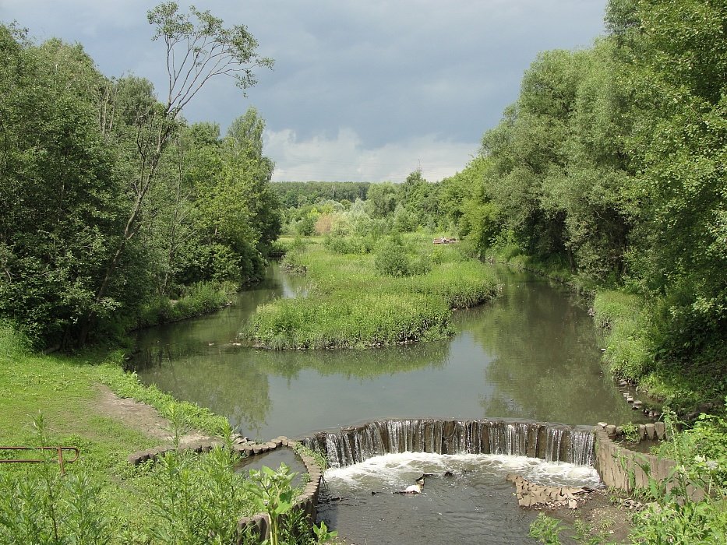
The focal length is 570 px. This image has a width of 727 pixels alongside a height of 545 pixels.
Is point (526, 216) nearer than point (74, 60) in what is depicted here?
No

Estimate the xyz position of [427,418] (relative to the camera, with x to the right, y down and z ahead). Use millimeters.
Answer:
(1531, 3501, 13562)

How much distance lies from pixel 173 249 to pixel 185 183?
6994 millimetres

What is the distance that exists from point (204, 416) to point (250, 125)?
4285 centimetres

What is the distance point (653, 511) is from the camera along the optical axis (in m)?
5.61

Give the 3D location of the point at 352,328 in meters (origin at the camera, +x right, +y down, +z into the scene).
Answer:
(-0.42, 2.19, 21.91)

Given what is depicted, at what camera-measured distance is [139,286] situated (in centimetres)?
2098

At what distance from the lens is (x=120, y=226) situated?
19.5 meters

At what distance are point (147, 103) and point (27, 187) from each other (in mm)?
27169

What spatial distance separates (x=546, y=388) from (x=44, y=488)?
14.7 metres

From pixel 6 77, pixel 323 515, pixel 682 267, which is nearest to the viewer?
pixel 323 515

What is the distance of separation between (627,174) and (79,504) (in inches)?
980

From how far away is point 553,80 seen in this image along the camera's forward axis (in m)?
35.1

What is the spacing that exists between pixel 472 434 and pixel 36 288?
529 inches

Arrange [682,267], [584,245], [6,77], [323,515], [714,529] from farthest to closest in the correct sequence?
[584,245]
[6,77]
[682,267]
[323,515]
[714,529]

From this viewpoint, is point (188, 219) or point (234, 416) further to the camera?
point (188, 219)

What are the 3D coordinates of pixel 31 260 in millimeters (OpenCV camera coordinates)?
(-10044, -365, 17125)

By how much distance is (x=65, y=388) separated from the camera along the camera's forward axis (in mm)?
14445

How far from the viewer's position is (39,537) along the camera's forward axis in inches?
169

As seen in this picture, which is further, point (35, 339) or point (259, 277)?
point (259, 277)

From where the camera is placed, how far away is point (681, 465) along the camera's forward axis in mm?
5531

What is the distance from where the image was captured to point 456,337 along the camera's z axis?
23.7 metres

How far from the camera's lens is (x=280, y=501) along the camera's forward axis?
465cm
